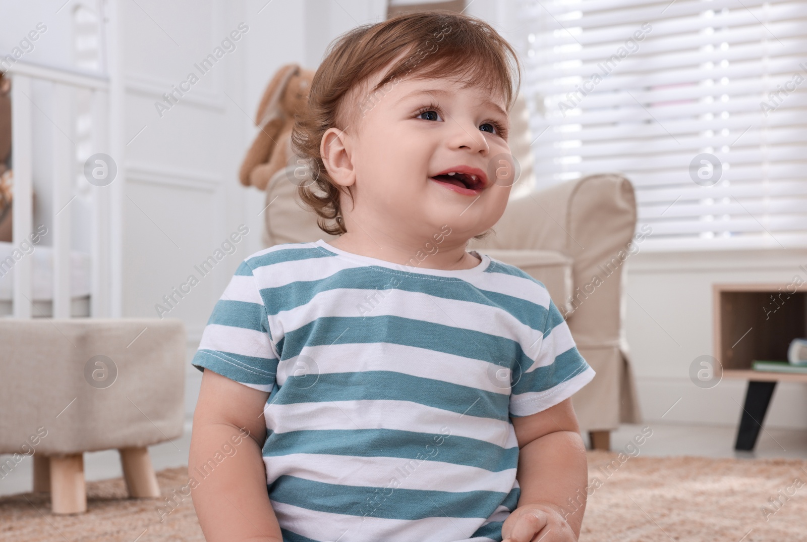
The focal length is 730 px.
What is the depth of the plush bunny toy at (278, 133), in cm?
199.1
